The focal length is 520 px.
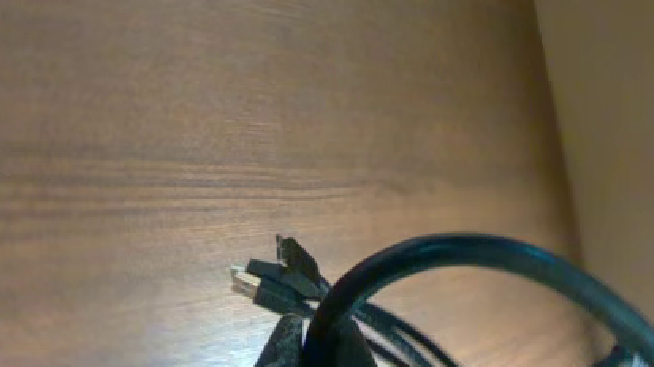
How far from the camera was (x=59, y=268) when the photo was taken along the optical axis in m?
0.331

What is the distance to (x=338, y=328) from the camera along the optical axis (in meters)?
0.088

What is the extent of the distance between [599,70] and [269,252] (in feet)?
2.172

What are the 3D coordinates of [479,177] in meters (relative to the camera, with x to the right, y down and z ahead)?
(0.199, -0.007, 0.672)

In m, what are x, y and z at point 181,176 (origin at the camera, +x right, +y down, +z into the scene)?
(-0.112, -0.006, 0.397)

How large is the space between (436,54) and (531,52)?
275mm

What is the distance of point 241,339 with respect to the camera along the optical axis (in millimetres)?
410

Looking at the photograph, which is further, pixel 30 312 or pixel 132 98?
pixel 132 98

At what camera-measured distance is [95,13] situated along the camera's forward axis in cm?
37.1

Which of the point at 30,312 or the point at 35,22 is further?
the point at 35,22

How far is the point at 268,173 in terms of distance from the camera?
0.452 metres

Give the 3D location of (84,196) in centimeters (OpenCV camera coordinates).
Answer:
(-16.4, 0.9, 34.8)

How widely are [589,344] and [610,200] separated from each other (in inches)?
9.01

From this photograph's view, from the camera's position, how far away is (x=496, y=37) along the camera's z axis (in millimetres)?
768

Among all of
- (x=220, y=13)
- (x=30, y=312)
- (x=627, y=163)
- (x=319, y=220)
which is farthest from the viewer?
(x=627, y=163)

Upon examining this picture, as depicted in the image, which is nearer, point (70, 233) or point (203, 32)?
point (70, 233)

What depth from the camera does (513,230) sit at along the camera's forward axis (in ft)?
2.324

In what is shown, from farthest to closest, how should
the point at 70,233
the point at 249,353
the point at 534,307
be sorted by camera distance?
the point at 534,307, the point at 249,353, the point at 70,233

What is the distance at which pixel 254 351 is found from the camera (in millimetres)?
416

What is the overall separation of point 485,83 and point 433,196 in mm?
224

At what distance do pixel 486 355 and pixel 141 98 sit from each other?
19.30 inches

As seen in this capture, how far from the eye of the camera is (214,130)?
42.2cm

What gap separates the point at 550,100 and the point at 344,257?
1.796 ft
